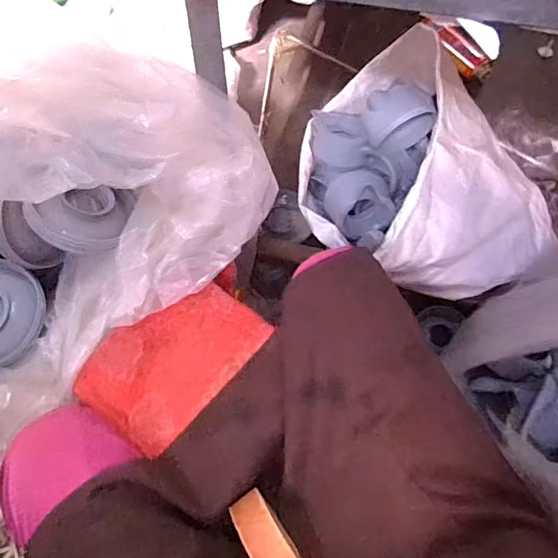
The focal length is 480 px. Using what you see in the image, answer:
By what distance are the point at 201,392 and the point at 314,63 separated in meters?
0.97

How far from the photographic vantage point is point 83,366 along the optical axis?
1.743 ft

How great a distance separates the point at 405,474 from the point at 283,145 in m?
0.80

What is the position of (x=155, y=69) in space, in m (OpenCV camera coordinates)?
(-0.133, -0.225, 0.479)

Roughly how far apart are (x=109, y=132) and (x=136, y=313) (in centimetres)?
20.3

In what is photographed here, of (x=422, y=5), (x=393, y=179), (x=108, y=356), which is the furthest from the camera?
(x=393, y=179)

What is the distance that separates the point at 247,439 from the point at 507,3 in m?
0.46

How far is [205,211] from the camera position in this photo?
1.847ft

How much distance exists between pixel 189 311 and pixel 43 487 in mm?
217

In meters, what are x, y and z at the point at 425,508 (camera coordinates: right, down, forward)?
(0.118, 0.186, 0.449)

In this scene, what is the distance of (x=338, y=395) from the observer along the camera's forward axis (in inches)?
19.08

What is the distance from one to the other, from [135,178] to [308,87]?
2.769 ft

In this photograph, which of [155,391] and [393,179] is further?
[393,179]

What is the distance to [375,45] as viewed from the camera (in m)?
1.17

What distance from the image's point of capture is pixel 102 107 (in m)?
0.48

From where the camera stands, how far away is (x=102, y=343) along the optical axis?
532 millimetres

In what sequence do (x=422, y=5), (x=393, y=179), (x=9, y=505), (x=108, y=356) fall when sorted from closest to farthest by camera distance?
(x=422, y=5)
(x=9, y=505)
(x=108, y=356)
(x=393, y=179)

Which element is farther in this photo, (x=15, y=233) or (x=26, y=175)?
(x=15, y=233)

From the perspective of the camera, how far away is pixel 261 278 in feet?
3.14

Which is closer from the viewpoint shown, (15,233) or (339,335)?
(339,335)

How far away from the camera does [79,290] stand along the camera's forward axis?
1.838 ft

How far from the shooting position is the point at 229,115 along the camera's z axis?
53.6 cm

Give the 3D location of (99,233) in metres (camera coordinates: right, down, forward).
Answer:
(-0.226, -0.058, 0.577)
